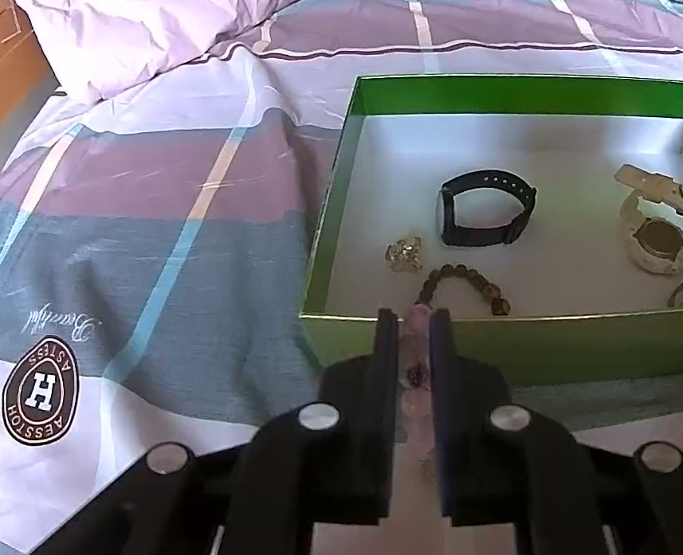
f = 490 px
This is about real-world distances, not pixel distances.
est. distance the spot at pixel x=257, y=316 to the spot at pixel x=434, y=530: 168 millimeters
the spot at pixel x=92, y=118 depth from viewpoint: 493 millimeters
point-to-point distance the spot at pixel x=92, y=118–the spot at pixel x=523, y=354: 510 millimeters
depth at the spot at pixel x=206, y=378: 288 millimeters
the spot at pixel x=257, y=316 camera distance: 310 millimeters
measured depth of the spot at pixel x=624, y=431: 223 millimeters
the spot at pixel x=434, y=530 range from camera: 216 millimeters
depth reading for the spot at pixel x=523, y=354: 223 millimeters
